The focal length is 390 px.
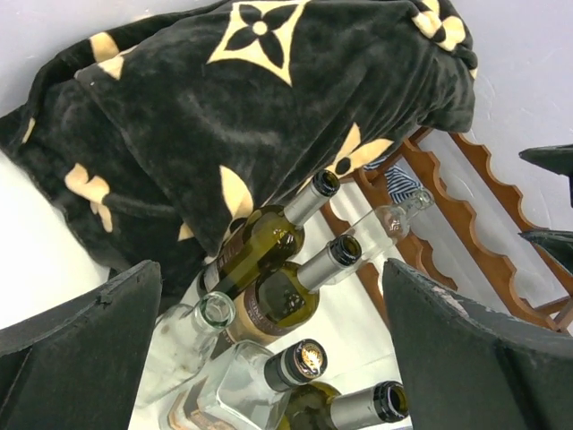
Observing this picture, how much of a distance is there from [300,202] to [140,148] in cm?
20.0

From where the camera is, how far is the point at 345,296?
0.724 metres

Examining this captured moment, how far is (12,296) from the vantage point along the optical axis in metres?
0.443

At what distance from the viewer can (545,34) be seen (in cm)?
70.7

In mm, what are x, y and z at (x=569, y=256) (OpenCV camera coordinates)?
(276, 41, 382)

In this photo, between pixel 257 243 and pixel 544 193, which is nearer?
pixel 257 243

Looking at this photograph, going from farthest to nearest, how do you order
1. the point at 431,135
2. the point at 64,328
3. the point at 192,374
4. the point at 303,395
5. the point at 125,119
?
the point at 431,135 > the point at 125,119 > the point at 303,395 > the point at 192,374 > the point at 64,328

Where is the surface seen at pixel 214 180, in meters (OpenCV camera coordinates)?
(-0.085, -0.040, 0.453)

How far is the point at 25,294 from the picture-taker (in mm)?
452

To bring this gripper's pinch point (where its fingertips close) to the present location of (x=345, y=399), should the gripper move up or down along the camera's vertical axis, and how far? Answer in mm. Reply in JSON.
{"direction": "down", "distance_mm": 138}

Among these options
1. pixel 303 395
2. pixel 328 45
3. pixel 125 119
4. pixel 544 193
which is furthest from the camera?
pixel 544 193

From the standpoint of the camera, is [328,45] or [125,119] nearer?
[125,119]

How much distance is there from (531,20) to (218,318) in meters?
0.792

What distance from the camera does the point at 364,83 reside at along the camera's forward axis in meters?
0.509

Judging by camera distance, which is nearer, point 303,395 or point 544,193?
point 303,395

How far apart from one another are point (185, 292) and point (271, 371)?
28.1 centimetres

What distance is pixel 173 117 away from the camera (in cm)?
44.8

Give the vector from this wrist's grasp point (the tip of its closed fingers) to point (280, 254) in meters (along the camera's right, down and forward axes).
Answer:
(-0.001, 0.027, 0.304)

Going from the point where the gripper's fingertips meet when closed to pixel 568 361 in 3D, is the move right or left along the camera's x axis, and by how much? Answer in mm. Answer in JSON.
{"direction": "right", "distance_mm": 47}

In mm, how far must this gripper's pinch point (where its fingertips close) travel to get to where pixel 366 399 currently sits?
211

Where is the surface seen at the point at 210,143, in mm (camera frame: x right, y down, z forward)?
(-89, -83, 451)

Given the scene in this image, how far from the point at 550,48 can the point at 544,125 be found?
0.136 metres

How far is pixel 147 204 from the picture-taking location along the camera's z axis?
46.0cm

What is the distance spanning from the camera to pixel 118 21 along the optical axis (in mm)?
540

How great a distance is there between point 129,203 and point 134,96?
0.128 m

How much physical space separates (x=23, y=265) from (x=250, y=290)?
0.290 meters

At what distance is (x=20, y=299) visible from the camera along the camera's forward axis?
1.464 feet
